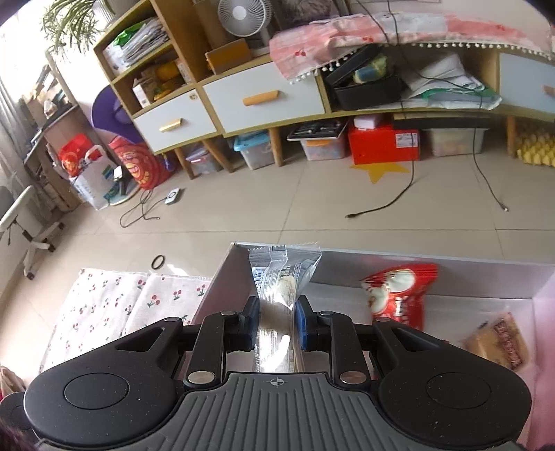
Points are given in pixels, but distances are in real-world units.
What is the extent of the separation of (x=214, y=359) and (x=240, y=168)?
40.97 inches

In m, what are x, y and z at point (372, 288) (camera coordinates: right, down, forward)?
(0.061, 0.032, 0.157)

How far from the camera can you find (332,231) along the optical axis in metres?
0.672

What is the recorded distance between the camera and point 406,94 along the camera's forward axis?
0.581 metres

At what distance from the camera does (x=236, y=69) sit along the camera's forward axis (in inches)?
25.59

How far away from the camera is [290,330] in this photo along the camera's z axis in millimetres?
123

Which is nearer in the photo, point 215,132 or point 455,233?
point 455,233

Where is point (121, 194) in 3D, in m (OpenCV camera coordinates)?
(-0.924, -0.267, 1.318)

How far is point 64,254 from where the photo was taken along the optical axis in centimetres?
127.6

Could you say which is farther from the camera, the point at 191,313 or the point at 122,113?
the point at 122,113

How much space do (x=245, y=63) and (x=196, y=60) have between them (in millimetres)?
198

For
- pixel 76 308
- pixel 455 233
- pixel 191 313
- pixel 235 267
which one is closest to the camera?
pixel 235 267

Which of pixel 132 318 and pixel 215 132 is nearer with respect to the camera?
pixel 132 318

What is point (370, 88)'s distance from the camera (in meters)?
0.579

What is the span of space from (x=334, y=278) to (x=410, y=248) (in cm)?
46.0

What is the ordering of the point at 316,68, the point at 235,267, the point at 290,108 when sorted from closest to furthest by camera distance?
the point at 235,267 → the point at 316,68 → the point at 290,108

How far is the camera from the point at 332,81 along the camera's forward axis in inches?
23.94

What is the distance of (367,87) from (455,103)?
0.838ft

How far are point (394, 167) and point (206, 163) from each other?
749 millimetres

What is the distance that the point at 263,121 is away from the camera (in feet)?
2.565

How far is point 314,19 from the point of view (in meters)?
0.648

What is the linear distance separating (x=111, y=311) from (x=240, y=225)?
0.571m

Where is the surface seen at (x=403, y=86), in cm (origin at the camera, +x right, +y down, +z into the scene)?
(36.0, -44.1, 58.7)
